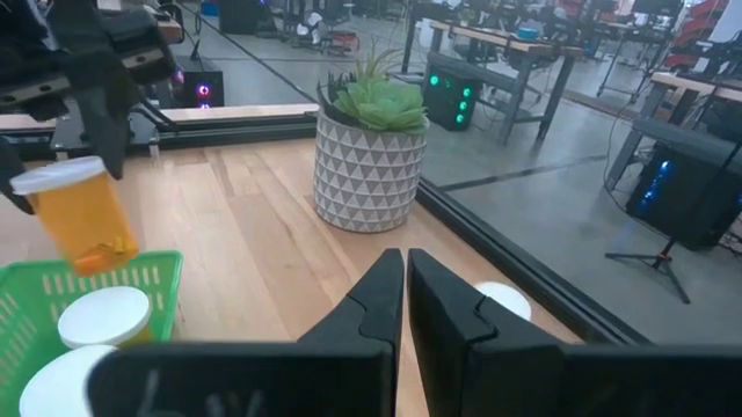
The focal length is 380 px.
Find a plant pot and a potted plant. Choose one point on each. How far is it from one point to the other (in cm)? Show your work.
Plant pot: at (366, 160), depth ≈ 40.2 cm
Potted plant: at (372, 121), depth ≈ 38.4 cm
Difference in the image plane ≈ 3.9 cm
Depth difference = 40.2 - 38.4 = 1.8 cm
Total distance = sqrt(difference in the image plane^2 + depth difference^2) = sqrt(3.9^2 + 1.8^2) = 4.3 cm
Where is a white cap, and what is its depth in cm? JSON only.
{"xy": [55, 392], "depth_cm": 18.4}
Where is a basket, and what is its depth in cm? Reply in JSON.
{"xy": [42, 285], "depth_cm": 26.4}
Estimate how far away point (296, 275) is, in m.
0.374
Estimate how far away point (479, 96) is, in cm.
347.2
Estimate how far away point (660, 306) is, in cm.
186.7
